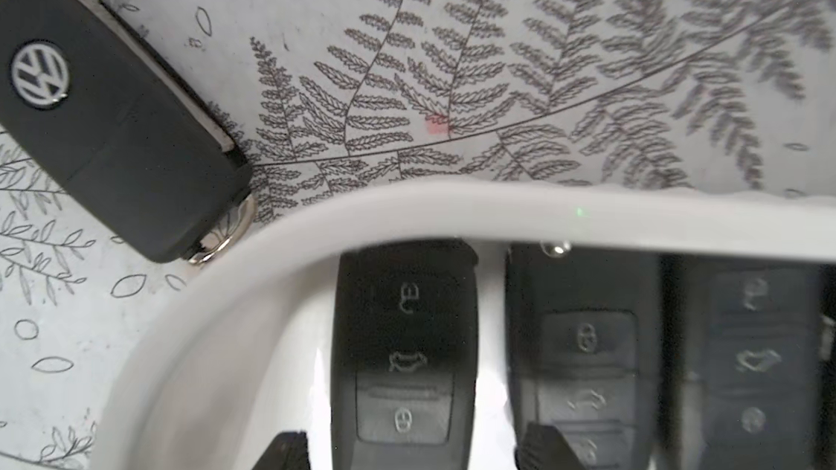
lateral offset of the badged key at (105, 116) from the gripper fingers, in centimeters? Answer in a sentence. Measured sideways from the fingers, the position of the badged key at (105, 116) is 6.5 cm left.
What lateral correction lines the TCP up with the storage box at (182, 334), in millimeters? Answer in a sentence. The lateral move that lines the hand up with the storage box at (182, 334) is 28 mm left.
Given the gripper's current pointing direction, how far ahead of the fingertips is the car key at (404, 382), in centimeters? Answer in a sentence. The fingertips would draw even with the car key at (404, 382) after a forward move of 1.7 cm.
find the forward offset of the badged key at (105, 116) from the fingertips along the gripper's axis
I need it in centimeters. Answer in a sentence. To be level with the badged key at (105, 116), the gripper must still advance 3.9 cm.
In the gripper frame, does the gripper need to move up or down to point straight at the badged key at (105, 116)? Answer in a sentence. In the gripper's frame, pointing straight at the badged key at (105, 116) requires the gripper to move up.
